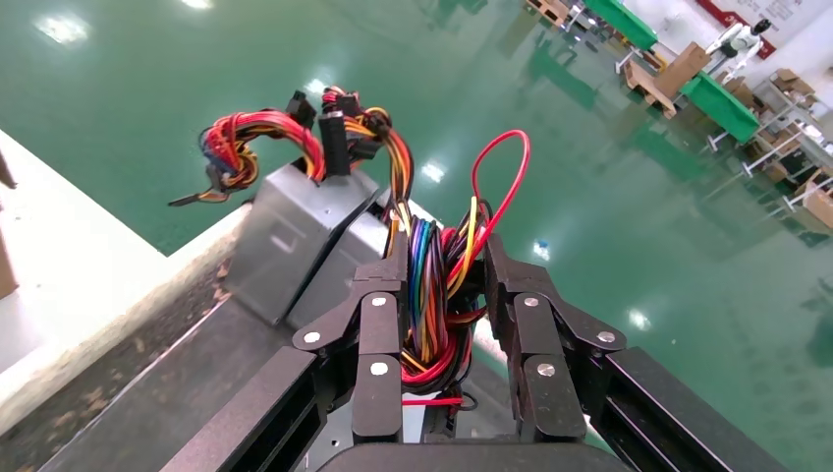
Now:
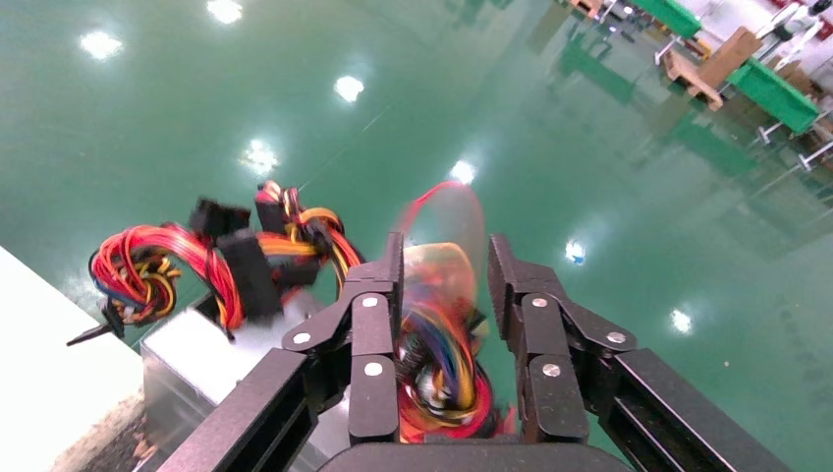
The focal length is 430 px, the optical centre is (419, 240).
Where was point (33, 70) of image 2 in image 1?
[34, 46]
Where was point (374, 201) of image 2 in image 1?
hidden
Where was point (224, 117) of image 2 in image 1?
[218, 101]
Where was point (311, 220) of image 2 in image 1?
[374, 112]
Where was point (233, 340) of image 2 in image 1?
[318, 188]
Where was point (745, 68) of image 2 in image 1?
[695, 80]
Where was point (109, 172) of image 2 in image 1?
[111, 145]
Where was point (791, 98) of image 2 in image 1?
[736, 110]
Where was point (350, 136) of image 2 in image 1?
hidden
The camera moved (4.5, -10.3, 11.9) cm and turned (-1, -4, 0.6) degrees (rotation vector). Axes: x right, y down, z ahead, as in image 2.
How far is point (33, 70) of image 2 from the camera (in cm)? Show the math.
Match in image 1: (34, 46)
Lens distortion: small
Corrected for the turn = (34, 46) rotated by (1, 4, -0.6) degrees = (80, 52)
Disparity in x = 80 - 33 = 47 px
Pixels from centre = 80 - 419 = -339 px
Depth = (focal length * move right - pixels from centre * move ahead) / disparity = (430 * 4.5 - (-339) * 11.9) / 47 = (1935 - (-4034.1)) / 47 = 5969.1 / 47 = 127.0 cm
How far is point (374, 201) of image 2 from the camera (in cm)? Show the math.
Match in image 1: hidden, so can't triangulate
Depth: about 156.1 cm
